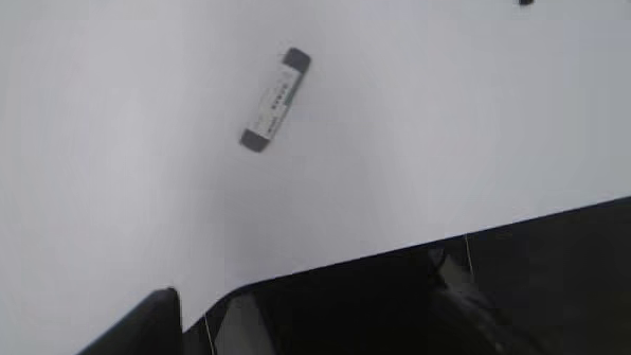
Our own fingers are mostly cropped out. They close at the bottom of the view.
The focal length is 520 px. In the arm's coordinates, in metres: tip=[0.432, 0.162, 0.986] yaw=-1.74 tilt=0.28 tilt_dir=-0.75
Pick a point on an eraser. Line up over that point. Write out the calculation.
Eraser: at (278, 95)
Spot straight below the gripper: (246, 198)
Error right in the image ≈ 0.020 m
Error up in the image ≈ 0.063 m
Image right, in the arm's axes = (cos(yaw), sin(yaw)) = (cos(-1.74), sin(-1.74)) = (-0.168, -0.986)
Image up, in the arm's axes = (-sin(yaw), cos(yaw)) = (0.986, -0.168)
Move = error right × image right + error up × image up = 0.020 × (-0.168, -0.986) + 0.063 × (0.986, -0.168) = (0.059, -0.030) m
New position = tip + move = (0.432, 0.162) + (0.059, -0.030) = (0.491, 0.132) m
Distance to move = √(0.059² + (-0.030)²) = 0.066 m
Lined up before the move (within 0.02 m)? 0.066 ≥ 0.02, so no
